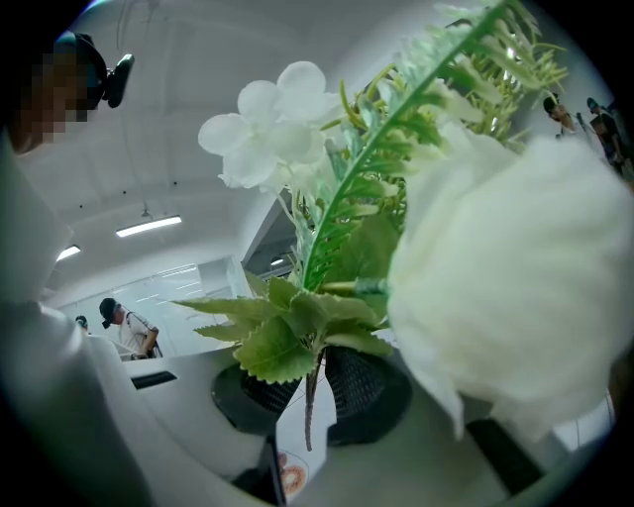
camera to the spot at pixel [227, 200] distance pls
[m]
2.95 m.
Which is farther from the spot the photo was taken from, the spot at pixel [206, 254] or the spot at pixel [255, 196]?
The spot at pixel [206, 254].
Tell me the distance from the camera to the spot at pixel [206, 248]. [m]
2.94 m.
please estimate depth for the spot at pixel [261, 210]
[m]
2.15 m.
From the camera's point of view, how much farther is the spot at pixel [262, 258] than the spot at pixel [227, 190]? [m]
2.28 m.
